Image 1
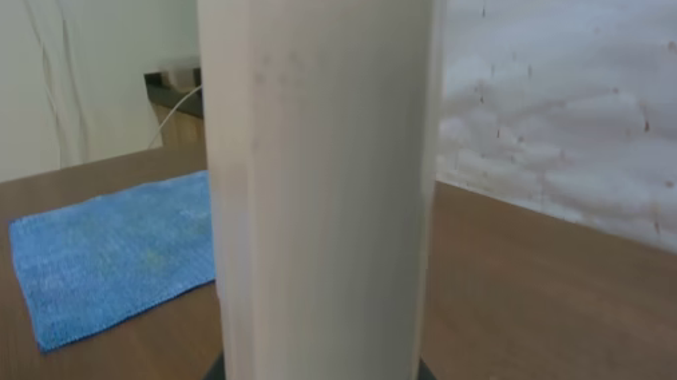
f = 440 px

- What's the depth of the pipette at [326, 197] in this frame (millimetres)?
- Estimated at 55 millimeters.
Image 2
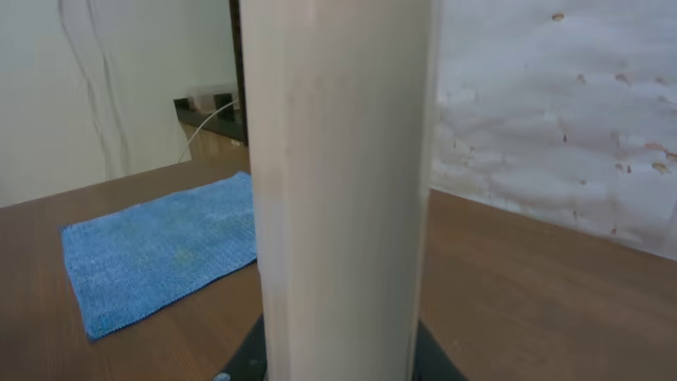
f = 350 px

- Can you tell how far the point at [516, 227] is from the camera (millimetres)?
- It's about 446 millimeters away.
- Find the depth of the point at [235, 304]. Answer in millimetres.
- 346 millimeters or so.
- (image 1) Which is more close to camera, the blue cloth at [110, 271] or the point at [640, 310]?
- Looks like the point at [640, 310].
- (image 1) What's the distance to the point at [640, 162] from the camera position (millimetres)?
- Looks like 427 millimeters.
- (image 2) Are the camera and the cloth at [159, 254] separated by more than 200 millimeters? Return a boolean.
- True
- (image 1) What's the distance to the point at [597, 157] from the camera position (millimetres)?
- It's 454 millimeters away.
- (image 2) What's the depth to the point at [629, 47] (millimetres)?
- It's 351 millimeters away.
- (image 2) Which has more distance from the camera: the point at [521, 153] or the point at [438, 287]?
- The point at [521, 153] is further away.
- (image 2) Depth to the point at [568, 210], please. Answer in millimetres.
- The depth is 431 millimeters.
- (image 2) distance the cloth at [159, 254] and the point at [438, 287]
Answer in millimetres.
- I'd say 339 millimeters.
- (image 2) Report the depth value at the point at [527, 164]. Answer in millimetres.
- Looks like 454 millimeters.
